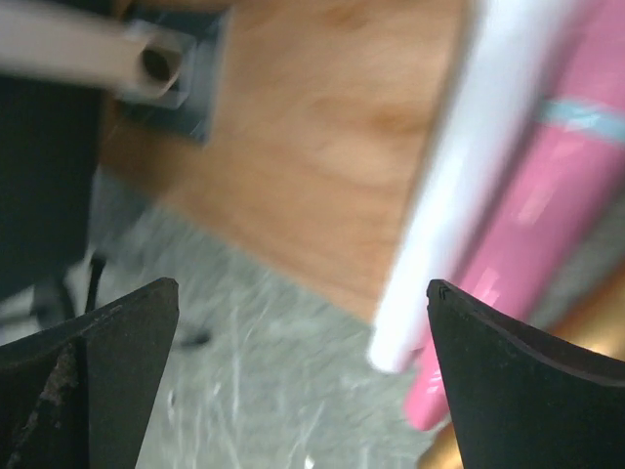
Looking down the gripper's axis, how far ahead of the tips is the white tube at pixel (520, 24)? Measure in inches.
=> The along-axis distance from the fingertips to the white tube at pixel (520, 24) works out to 3.4in.
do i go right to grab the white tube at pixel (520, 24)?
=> yep
